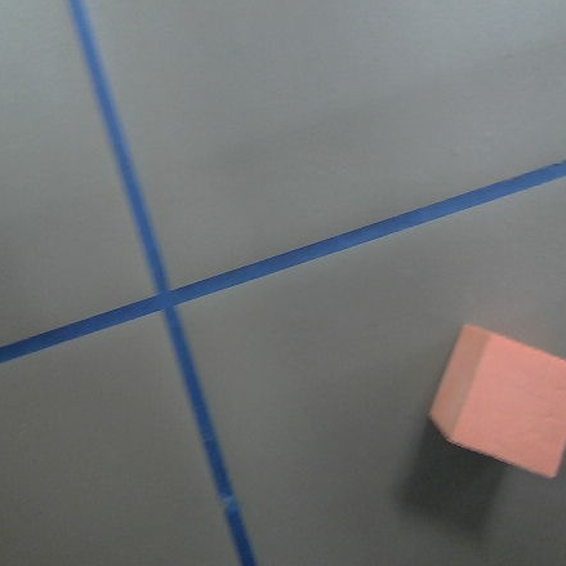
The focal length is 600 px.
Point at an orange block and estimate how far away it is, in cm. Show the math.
Position in the image: (509, 399)
Edges: (489, 454), (529, 347)
Size in the image = √((529 − 489)² + (454 − 347)²) = 114 px
Actual size ≈ 6.2 cm
Distance from the camera = focal length × actual size ÷ size in the image = 600 × 6.2 ÷ 114 = 32.6 cm
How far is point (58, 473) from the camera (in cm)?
38.7
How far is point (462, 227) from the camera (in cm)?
38.8
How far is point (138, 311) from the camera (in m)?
0.390
